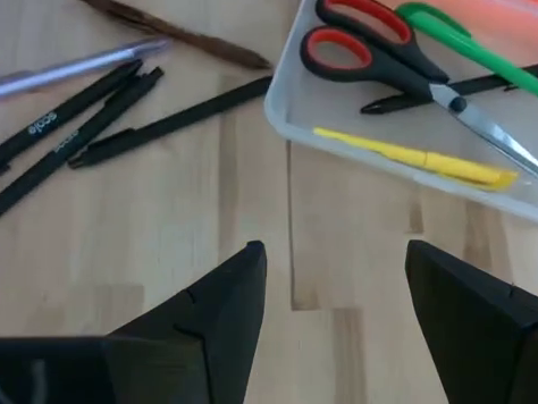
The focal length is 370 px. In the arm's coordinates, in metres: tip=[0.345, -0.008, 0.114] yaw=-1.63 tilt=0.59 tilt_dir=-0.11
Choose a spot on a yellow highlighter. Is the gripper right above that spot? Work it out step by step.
Yellow highlighter: pixel (492, 178)
Where the gripper would land: (319, 272)
Gap right in the image: about 0.114 m
Gap up in the image: about 0.061 m
Image right, in the arm's axes = (cos(yaw), sin(yaw)) = (cos(-1.63), sin(-1.63)) = (-0.059, -0.998)
Image up, in the arm's axes = (-sin(yaw), cos(yaw)) = (0.998, -0.059)
Move = gap right * image right + gap up * image up = 0.114 * (-0.059, -0.998) + 0.061 * (0.998, -0.059) = (0.054, -0.117) m
New position = tip + move = (0.345, -0.008) + (0.054, -0.117) = (0.399, -0.125) m
Distance to move = sqrt(0.054^2 + (-0.117)^2) = 0.129 m
Lined up (within 0.02 m)? 0.129 >= 0.02, so no
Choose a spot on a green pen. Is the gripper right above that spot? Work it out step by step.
Green pen: pixel (429, 19)
Where the gripper would land: (319, 272)
Gap right in the image: about 0.074 m
Gap up in the image: about 0.170 m
Image right, in the arm's axes = (cos(yaw), sin(yaw)) = (cos(-1.63), sin(-1.63)) = (-0.059, -0.998)
Image up, in the arm's axes = (-sin(yaw), cos(yaw)) = (0.998, -0.059)
Move = gap right * image right + gap up * image up = 0.074 * (-0.059, -0.998) + 0.170 * (0.998, -0.059) = (0.165, -0.084) m
New position = tip + move = (0.345, -0.008) + (0.165, -0.084) = (0.510, -0.092) m
Distance to move = sqrt(0.165^2 + (-0.084)^2) = 0.185 m
Lined up (within 0.02 m)? 0.185 >= 0.02, so no
